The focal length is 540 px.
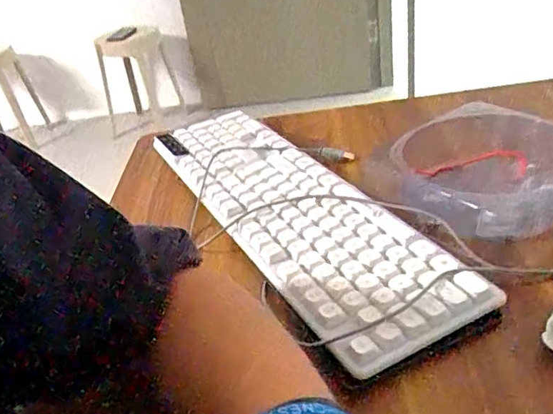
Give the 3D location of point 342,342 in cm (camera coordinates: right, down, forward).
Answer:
(4.2, 8.7, 34.5)

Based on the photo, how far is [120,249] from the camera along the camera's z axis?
282mm

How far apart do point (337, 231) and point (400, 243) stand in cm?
5.3

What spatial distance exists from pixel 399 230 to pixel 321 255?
67mm

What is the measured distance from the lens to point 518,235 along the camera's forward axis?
0.437 m

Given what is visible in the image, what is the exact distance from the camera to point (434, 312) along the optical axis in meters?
0.354

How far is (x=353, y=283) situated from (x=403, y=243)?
0.058 m

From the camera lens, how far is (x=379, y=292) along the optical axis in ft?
1.229

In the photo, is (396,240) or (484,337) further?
(396,240)

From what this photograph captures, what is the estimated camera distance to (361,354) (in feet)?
1.092

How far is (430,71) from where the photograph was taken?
795mm

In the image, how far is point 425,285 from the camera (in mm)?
374

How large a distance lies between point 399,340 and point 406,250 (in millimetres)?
86

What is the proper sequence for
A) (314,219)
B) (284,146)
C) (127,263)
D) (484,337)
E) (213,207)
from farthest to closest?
(284,146) → (213,207) → (314,219) → (484,337) → (127,263)

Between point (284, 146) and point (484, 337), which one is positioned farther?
point (284, 146)

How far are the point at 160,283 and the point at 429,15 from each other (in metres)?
0.491

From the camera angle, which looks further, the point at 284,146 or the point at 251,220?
the point at 284,146

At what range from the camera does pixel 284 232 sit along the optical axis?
45.1 cm

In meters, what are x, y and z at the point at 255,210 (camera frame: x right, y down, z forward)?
(-0.019, 0.004, 0.485)

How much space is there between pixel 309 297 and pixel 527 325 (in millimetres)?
146

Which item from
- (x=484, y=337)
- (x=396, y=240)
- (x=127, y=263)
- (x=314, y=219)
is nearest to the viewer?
(x=127, y=263)

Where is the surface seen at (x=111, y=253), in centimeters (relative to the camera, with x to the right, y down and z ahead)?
(-8.5, 2.4, 28.0)

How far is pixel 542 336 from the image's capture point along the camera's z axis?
1.114ft
